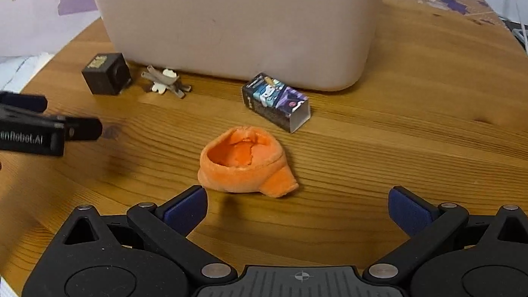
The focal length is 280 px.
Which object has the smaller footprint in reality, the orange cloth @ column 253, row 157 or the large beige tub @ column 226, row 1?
the orange cloth
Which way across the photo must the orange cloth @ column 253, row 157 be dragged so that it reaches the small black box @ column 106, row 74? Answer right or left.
left
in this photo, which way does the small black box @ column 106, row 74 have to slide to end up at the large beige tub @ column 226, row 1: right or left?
right
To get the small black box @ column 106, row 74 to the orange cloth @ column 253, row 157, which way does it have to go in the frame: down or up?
down
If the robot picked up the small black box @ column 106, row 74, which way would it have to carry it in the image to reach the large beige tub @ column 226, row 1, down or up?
up
